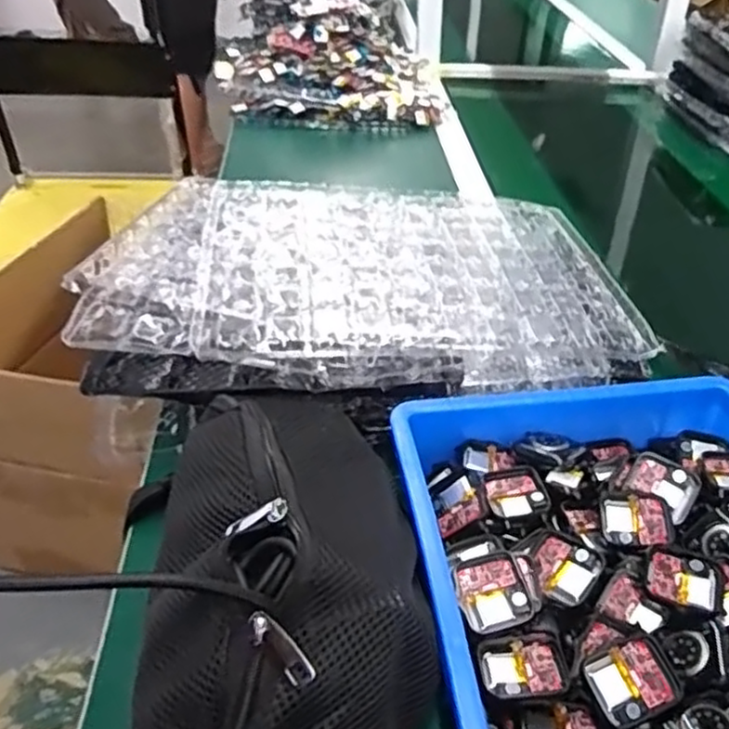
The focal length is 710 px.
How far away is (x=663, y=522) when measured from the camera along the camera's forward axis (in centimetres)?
39.7

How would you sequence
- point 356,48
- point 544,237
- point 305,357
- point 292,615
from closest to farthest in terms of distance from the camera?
point 292,615 < point 305,357 < point 544,237 < point 356,48

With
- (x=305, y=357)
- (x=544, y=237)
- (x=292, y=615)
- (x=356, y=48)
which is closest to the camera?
(x=292, y=615)

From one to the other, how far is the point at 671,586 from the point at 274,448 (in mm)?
223

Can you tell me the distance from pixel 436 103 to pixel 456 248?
641mm

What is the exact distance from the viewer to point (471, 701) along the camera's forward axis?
0.300 meters

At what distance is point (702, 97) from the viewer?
118.0 cm

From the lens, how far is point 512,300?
0.504 metres

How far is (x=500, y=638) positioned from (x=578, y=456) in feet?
0.486

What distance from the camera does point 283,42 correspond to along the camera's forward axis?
1138mm

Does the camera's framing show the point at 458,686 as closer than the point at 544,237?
Yes

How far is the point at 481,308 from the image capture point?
1.634 feet

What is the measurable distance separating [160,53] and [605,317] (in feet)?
6.518

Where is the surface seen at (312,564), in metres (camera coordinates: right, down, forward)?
(-0.021, 0.089, 0.311)

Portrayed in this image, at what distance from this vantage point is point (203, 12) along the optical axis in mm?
2599

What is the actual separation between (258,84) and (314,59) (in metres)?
0.092

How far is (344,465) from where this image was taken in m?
0.402

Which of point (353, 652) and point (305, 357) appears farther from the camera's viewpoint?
point (305, 357)

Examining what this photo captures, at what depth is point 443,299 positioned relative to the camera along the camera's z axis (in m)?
0.504

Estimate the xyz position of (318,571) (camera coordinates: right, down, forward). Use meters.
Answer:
(-0.019, 0.092, 0.308)

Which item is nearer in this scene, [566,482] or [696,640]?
[696,640]

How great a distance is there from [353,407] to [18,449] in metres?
0.833

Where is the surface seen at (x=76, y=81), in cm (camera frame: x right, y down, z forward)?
(-77.6, -76.8, 217.9)
